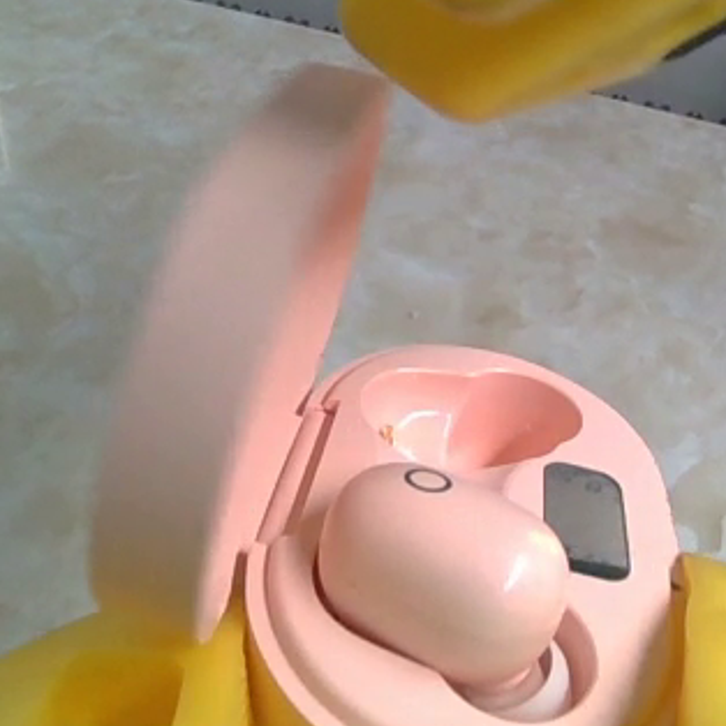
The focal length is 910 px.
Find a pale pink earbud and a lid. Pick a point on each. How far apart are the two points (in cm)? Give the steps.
Pale pink earbud: pixel (449, 574), depth ≈ 6.9 cm
Lid: pixel (248, 290), depth ≈ 5.6 cm
Gap across the image ≈ 2.5 cm
Depth gap = 6.9 - 5.6 = 1.3 cm
Distance = √(gap across the image² + depth gap²) = √(2.5² + 1.3²) = 2.8 cm
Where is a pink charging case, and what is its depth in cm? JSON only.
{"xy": [227, 463], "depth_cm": 5.8}
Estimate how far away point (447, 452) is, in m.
0.107
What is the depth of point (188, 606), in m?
0.066
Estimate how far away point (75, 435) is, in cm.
33.6
